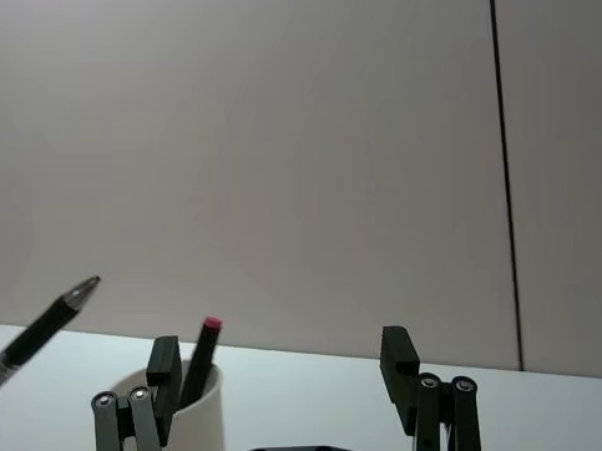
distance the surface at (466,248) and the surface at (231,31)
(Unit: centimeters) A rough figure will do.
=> 37
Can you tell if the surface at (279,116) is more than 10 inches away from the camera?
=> yes
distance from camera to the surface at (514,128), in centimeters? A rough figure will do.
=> 48
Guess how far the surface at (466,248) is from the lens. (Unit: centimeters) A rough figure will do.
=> 53
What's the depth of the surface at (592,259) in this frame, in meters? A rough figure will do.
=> 0.48
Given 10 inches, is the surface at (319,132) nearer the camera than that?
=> no
